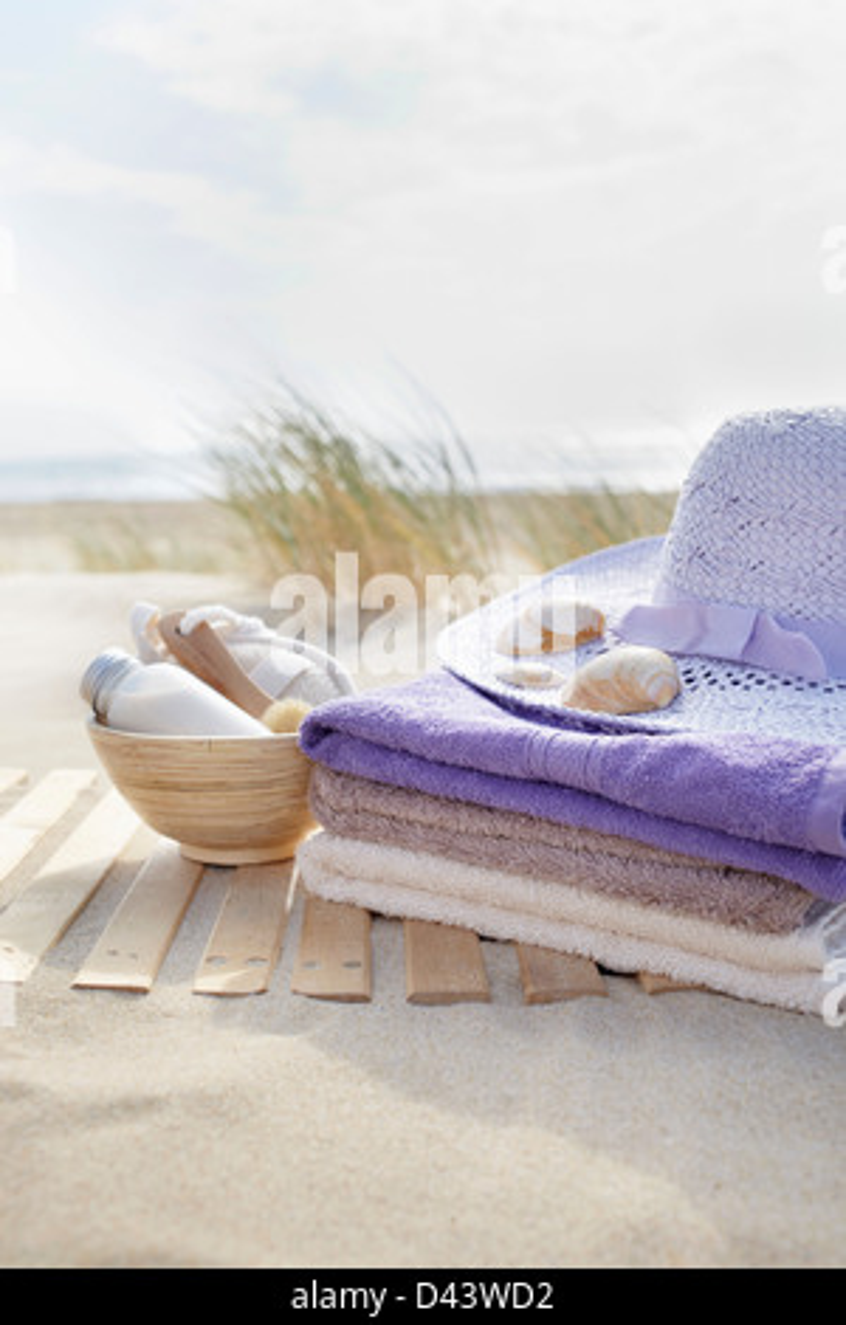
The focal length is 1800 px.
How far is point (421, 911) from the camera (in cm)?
110.2
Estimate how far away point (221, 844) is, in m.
1.184
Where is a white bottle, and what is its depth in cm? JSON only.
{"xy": [159, 700], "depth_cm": 114.9}
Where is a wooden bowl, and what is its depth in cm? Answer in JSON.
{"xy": [212, 790], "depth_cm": 114.2}
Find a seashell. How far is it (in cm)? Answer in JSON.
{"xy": [624, 683], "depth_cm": 110.5}
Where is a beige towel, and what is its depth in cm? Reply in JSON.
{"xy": [559, 852], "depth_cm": 104.3}
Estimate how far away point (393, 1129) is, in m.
0.896
